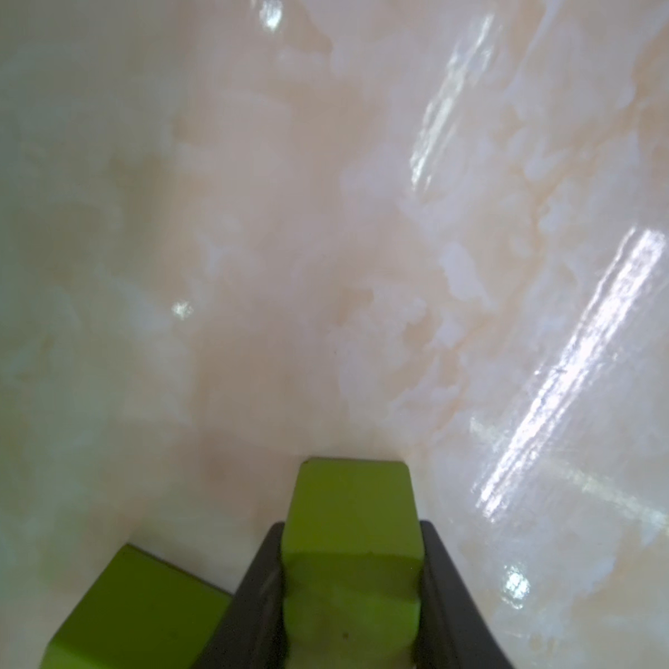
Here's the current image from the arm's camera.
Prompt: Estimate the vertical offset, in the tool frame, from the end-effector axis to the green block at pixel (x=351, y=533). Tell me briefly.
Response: Move 1.6 cm up.

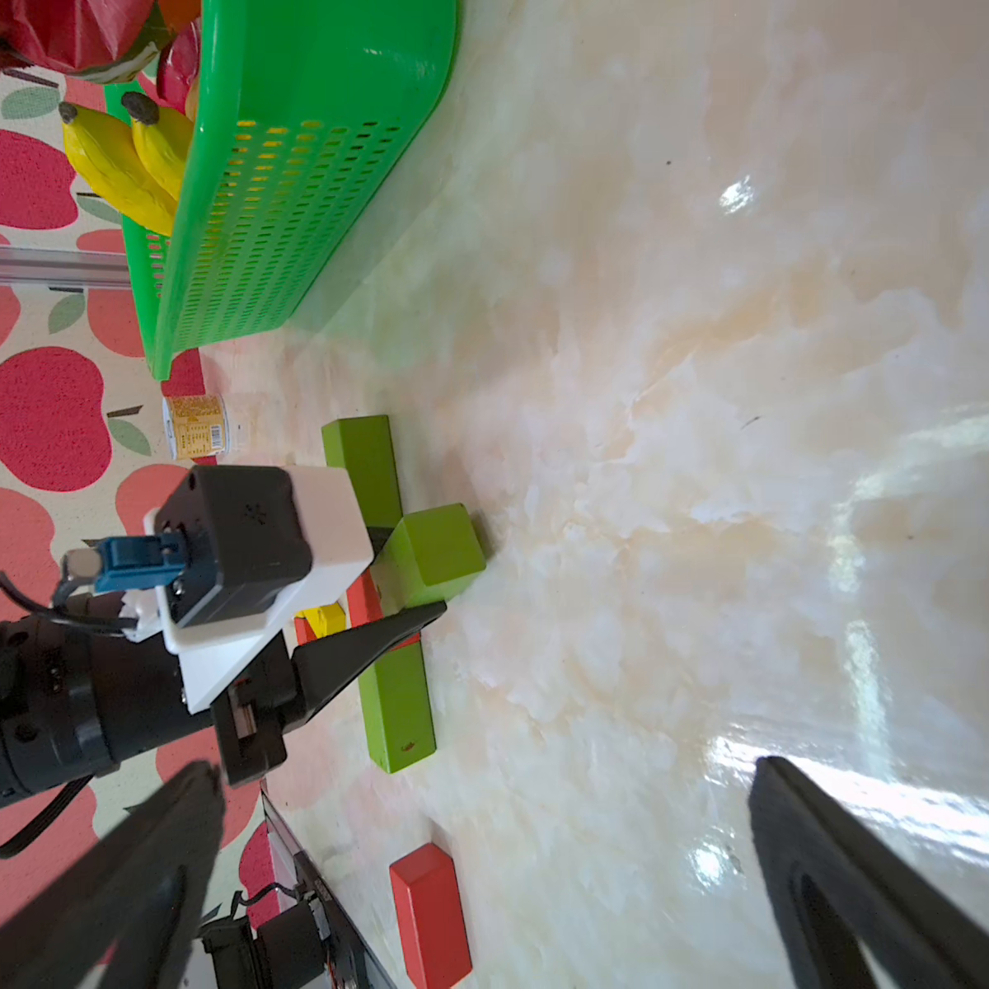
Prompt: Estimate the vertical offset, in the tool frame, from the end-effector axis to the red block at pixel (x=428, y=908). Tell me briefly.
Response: Move 24.6 cm down.

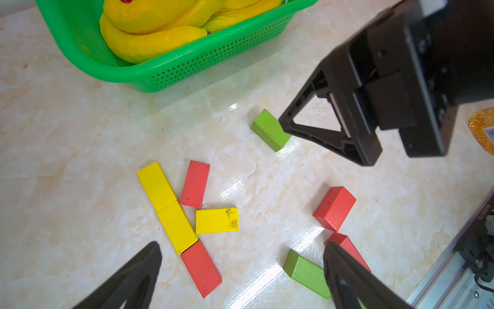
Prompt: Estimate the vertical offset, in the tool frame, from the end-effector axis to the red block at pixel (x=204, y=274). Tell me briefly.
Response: Move 15.0 cm down.

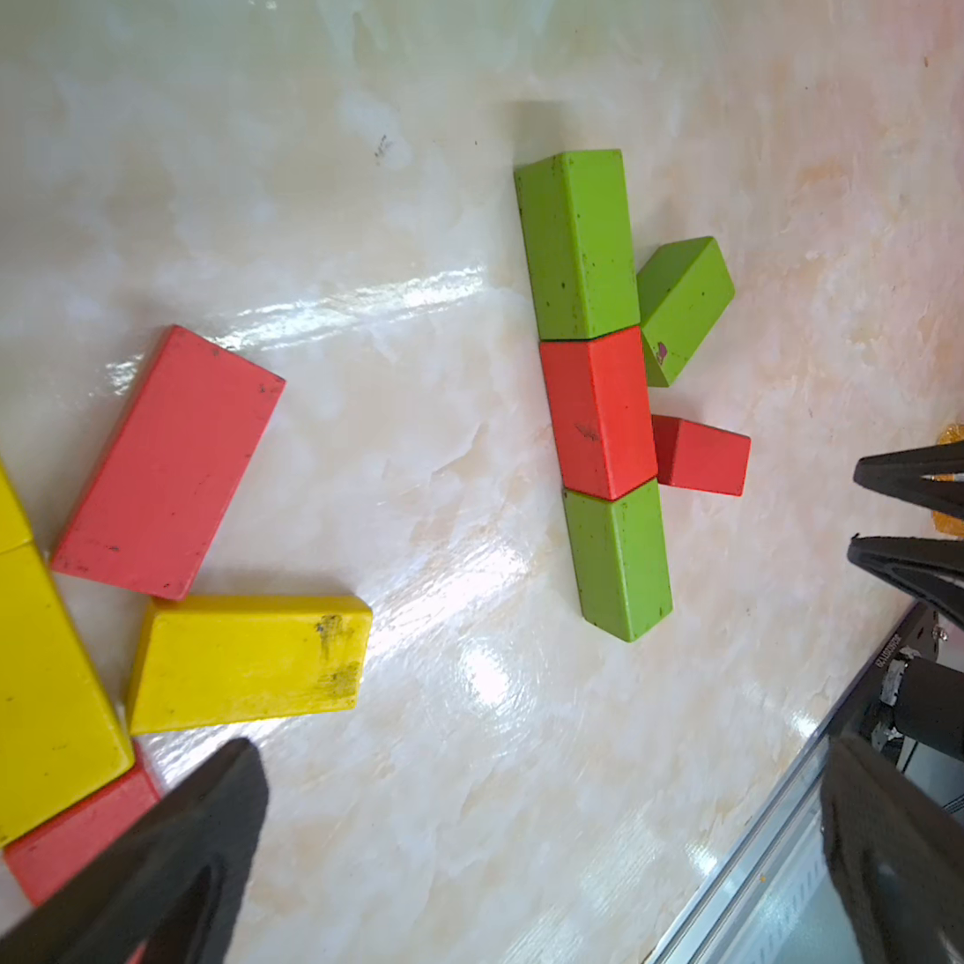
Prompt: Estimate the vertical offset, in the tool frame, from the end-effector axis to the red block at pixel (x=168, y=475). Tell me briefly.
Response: Move 1.1 cm up.

